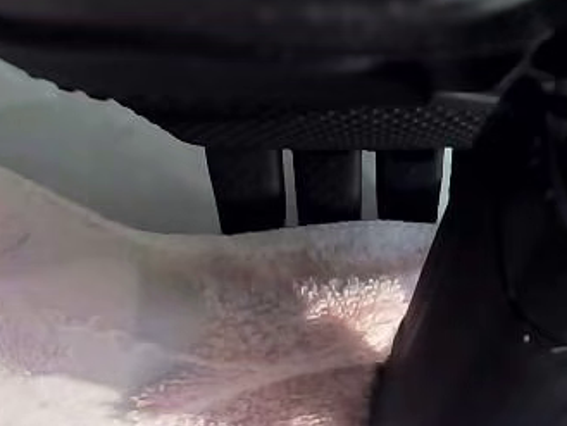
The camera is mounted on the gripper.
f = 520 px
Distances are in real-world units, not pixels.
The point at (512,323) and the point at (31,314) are 12 cm apart.
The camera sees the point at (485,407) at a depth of 6 cm.
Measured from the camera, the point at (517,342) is 6 cm away.
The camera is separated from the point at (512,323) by 6 cm.
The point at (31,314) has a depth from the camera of 14 cm.
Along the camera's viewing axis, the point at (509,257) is 5 cm out.
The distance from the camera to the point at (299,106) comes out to 7 cm.
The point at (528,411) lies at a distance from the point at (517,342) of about 1 cm.
